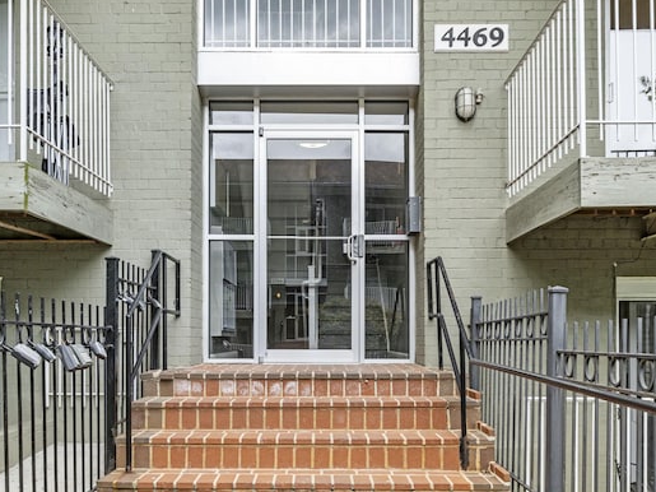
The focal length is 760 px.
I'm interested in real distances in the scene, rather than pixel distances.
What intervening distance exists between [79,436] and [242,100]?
3080 mm

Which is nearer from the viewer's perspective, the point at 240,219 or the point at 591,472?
the point at 591,472

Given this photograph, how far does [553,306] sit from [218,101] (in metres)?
3.94

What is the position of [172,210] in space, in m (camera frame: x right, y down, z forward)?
(-1.23, -0.28, 5.95)

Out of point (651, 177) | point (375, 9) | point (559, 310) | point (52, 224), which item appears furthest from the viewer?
point (375, 9)

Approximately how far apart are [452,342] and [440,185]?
1.23m

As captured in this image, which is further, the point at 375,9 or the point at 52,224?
the point at 375,9

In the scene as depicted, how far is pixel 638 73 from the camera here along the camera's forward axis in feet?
18.3

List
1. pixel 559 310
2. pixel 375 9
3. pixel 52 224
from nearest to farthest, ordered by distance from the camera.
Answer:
1. pixel 559 310
2. pixel 52 224
3. pixel 375 9

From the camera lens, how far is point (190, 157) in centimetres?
600

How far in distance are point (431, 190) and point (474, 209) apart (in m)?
0.37

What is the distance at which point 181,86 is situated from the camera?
6010 millimetres

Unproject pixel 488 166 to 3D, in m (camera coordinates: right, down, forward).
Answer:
(1.27, -0.63, 6.02)

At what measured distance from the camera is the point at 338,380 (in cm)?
516

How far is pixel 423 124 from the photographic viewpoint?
6.08 meters

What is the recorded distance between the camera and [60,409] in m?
5.97

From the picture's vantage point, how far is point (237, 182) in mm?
6567

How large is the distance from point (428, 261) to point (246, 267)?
1590mm

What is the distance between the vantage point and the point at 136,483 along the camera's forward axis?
403 centimetres

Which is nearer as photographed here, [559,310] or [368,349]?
[559,310]

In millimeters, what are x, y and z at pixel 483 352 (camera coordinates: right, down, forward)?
(1052, 721, 5152)

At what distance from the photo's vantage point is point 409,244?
21.3ft

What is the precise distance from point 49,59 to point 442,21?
3.02 metres
